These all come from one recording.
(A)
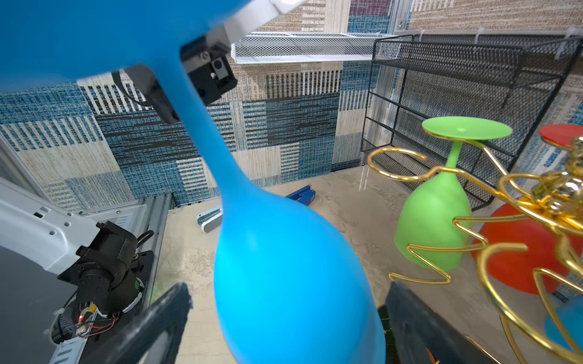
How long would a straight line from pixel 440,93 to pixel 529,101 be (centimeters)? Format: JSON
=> {"value_cm": 17.9}
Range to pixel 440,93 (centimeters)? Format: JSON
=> {"value_cm": 54.4}
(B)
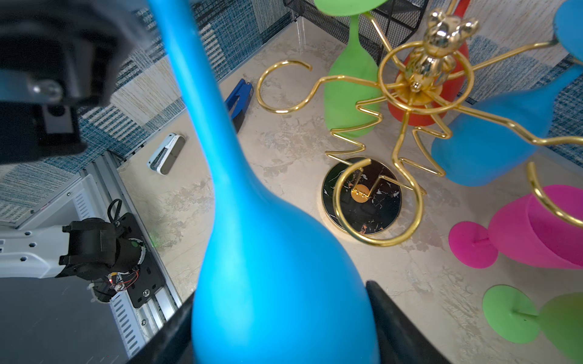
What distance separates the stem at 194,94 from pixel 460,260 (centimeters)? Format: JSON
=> {"value_cm": 47.2}
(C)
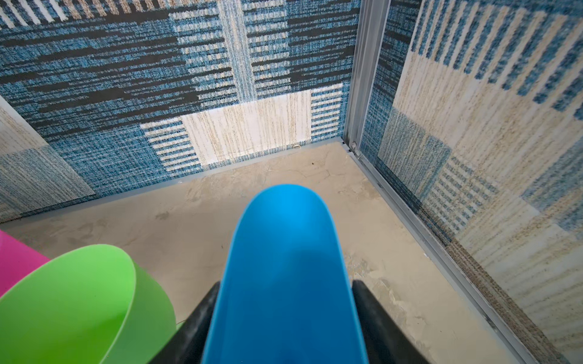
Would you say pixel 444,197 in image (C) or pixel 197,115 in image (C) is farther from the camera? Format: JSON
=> {"value": "pixel 197,115 in image (C)"}
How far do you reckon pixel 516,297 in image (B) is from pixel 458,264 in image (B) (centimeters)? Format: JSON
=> {"value_cm": 8.3}
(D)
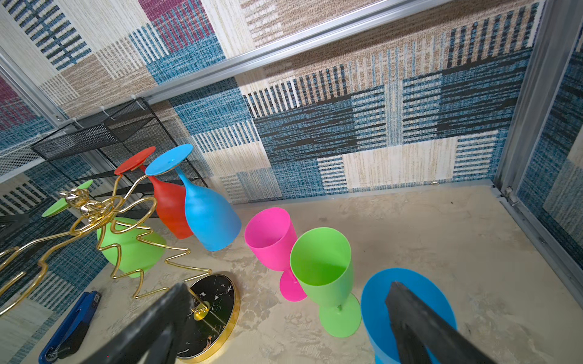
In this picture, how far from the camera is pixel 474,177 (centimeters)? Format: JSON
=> {"value_cm": 50.2}
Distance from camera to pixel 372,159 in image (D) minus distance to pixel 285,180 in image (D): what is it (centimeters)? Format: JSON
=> {"value_cm": -10.0}
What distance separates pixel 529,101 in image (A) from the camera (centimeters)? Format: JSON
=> {"value_cm": 39.1}
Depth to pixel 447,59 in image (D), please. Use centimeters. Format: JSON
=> {"value_cm": 38.5}
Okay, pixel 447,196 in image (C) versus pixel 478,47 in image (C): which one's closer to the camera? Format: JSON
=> {"value": "pixel 478,47 in image (C)"}
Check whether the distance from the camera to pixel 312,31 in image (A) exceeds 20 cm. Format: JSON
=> {"value": true}
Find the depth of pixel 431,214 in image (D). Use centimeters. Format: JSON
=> {"value_cm": 45.3}
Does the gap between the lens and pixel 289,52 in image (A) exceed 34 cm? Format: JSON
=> {"value": true}
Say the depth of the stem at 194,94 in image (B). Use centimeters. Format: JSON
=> {"value_cm": 5.4}
